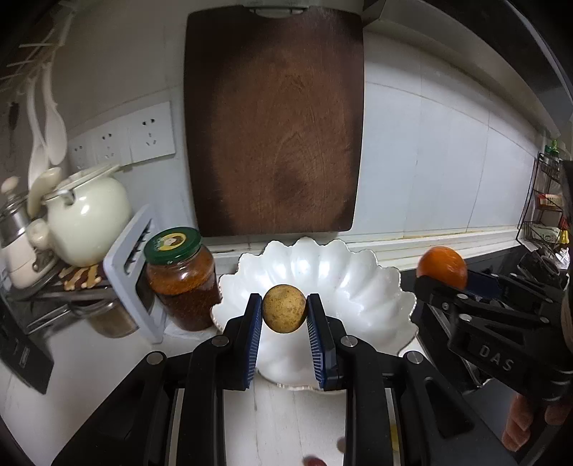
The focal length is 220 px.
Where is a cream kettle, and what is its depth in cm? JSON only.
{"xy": [102, 220], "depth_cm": 22.5}
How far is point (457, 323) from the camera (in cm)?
7.7
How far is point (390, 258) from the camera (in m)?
0.457
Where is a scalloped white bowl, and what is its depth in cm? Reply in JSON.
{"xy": [361, 293], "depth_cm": 35.8}
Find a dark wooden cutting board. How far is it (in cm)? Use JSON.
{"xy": [275, 91], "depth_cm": 25.5}
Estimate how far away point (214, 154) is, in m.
0.295
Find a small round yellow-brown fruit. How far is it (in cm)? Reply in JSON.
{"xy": [283, 301], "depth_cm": 11.0}
